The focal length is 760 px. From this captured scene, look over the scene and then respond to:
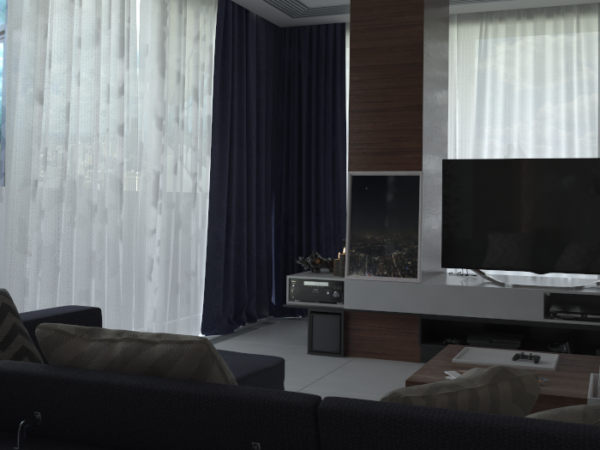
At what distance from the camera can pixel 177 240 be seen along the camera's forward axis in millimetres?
5271

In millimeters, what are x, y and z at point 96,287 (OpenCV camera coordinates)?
(-1193, 364, 4506)

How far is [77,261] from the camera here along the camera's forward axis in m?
4.36

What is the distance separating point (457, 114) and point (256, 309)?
2355 mm

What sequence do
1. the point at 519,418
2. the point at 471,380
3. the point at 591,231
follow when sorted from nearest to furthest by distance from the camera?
the point at 519,418
the point at 471,380
the point at 591,231

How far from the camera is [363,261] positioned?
16.0 feet

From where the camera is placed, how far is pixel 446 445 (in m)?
1.39

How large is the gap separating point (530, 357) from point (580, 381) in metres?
0.32

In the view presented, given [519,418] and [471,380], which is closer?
[519,418]

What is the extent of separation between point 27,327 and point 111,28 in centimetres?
214

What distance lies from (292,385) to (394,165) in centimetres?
155

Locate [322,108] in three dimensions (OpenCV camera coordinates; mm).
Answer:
(197, -1008, 6493)

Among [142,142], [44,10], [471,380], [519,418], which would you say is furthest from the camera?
[142,142]

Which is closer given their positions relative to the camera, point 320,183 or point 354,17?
point 354,17

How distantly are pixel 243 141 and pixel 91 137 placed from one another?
185cm

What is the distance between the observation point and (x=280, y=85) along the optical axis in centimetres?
666

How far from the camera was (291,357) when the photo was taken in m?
4.92

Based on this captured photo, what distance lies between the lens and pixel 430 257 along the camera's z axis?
5019 millimetres

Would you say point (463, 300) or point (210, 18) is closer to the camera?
point (463, 300)

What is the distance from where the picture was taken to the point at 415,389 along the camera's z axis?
153 cm

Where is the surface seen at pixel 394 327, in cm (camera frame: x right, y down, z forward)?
(60, 65, 485)

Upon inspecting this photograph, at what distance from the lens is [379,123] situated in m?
4.86

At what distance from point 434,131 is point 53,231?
98.8 inches
